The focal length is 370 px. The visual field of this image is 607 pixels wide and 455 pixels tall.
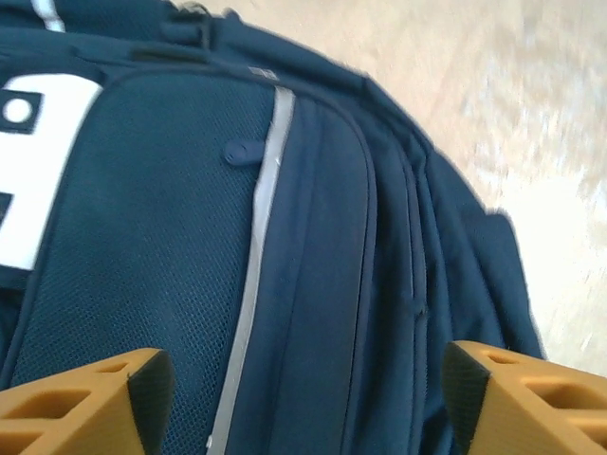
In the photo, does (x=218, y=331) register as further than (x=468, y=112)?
No

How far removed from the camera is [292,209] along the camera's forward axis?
6.76 inches

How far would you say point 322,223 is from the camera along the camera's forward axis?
171 mm

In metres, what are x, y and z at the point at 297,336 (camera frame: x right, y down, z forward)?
(-0.001, 0.047, 0.159)

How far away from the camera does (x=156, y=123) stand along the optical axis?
0.613 ft

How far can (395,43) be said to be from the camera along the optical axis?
0.930 feet

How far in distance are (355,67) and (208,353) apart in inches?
8.90

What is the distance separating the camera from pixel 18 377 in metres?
0.16

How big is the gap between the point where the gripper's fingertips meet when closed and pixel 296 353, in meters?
0.07

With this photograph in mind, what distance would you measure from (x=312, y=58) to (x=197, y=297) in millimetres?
142

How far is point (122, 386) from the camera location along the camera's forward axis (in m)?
0.07

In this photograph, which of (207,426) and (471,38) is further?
(471,38)

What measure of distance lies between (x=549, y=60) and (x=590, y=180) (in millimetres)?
96

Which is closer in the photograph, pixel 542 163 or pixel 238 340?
pixel 238 340

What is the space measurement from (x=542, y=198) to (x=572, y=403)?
21.4cm

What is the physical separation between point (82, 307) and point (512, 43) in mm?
332

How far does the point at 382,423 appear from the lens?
0.485 ft

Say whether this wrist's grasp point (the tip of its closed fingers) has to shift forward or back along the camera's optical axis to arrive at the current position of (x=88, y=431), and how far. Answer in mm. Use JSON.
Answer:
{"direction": "back", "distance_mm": 32}

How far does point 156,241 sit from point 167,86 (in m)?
0.08

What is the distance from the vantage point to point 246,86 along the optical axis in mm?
193

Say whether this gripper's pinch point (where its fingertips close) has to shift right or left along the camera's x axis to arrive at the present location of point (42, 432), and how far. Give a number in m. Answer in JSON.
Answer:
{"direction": "left", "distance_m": 0.042}

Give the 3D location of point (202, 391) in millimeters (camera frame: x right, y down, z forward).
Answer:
(-41, 69, 155)

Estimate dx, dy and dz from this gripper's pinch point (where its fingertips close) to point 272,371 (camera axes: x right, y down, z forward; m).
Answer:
(-0.014, 0.026, 0.063)

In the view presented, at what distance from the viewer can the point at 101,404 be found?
6.4 cm

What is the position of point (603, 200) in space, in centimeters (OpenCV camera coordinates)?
(20.0, -1.8, 24.2)
